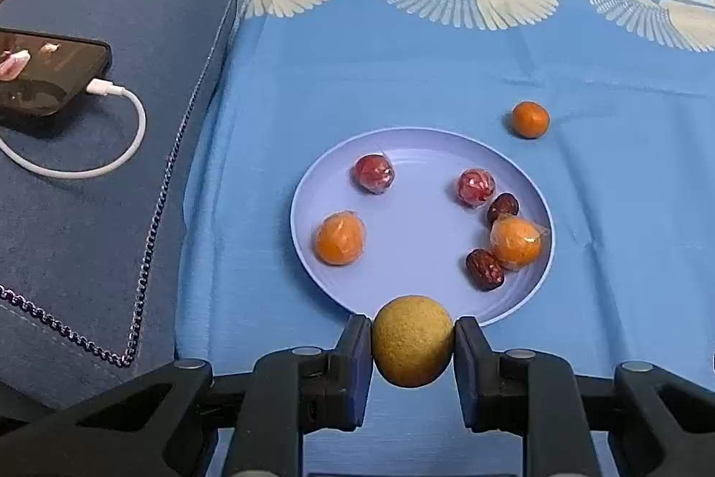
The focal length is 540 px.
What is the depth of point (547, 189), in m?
0.474
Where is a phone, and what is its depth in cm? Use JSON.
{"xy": [4, 76], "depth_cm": 25.0}
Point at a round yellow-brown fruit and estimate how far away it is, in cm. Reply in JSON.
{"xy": [413, 336], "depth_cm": 13.2}
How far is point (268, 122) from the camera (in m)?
0.490
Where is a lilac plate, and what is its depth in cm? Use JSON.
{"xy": [421, 232], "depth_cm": 42.1}
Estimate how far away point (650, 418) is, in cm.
7.6
